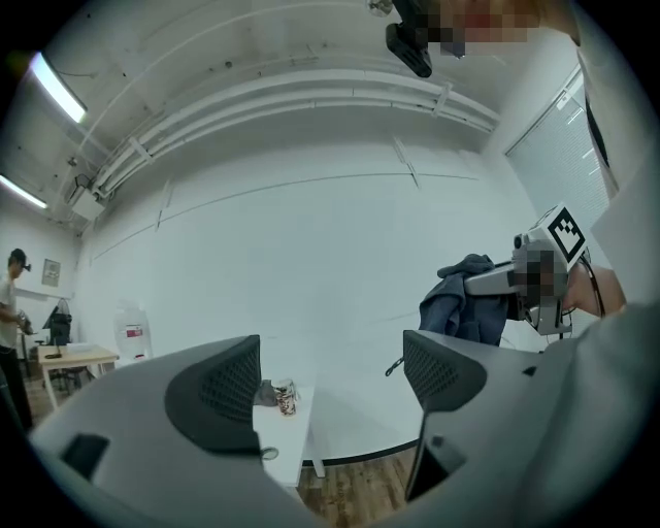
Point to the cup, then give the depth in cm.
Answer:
[284,397], 68.1 cm

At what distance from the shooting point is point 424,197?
1.147 meters

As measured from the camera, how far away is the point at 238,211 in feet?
3.583

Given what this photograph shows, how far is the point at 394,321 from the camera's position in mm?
911

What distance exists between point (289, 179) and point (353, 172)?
53.1 centimetres

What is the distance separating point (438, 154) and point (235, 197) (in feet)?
6.873

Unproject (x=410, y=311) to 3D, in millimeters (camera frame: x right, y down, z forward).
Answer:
(520, 332, 924)

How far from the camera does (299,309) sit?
3.047ft

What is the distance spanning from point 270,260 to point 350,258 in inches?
20.88

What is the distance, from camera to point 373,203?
3.663 feet

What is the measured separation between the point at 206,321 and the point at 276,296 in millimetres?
578

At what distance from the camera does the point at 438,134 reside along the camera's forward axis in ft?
4.687

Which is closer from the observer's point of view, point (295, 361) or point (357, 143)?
point (295, 361)

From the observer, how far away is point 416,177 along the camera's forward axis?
1195mm

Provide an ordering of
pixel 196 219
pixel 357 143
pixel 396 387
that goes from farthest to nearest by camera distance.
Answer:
pixel 357 143
pixel 196 219
pixel 396 387

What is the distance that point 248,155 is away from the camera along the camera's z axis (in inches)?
48.79

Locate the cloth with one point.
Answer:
(469, 299)

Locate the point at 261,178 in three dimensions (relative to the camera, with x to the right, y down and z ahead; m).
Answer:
(-0.591, -0.698, 1.165)

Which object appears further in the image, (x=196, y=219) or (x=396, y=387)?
(x=196, y=219)
